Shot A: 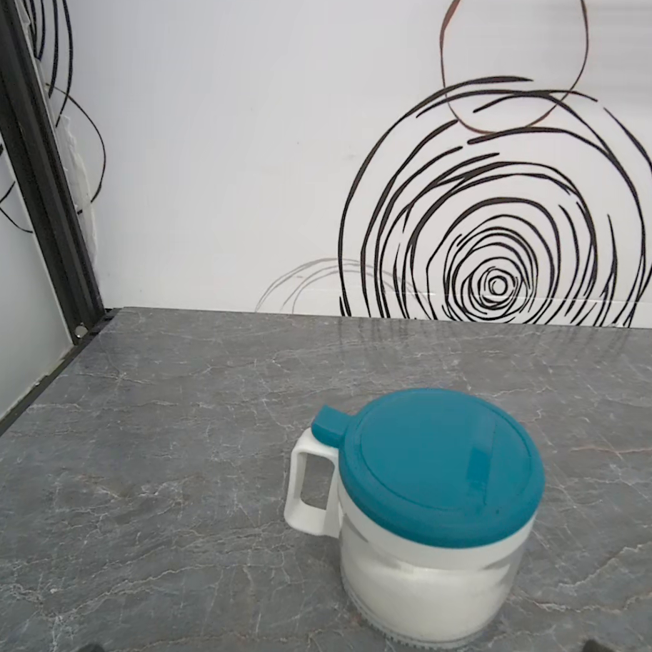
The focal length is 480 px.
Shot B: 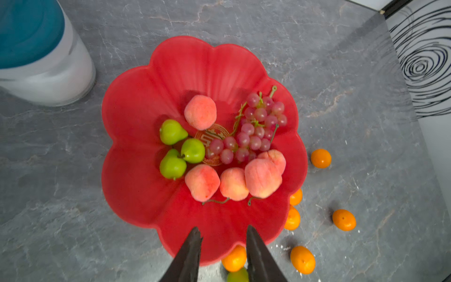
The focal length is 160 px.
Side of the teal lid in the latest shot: left.
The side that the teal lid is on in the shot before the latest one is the right.
